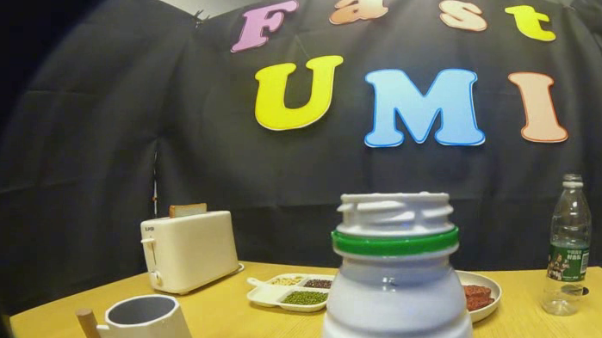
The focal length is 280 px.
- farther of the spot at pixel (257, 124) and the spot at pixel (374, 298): the spot at pixel (257, 124)
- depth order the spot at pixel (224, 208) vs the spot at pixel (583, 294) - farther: the spot at pixel (224, 208)
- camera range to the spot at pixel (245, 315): 368 millimetres
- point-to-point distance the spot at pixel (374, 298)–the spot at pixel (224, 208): 954 millimetres
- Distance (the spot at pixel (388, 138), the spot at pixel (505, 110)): 361 millimetres
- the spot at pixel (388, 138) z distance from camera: 774 millimetres
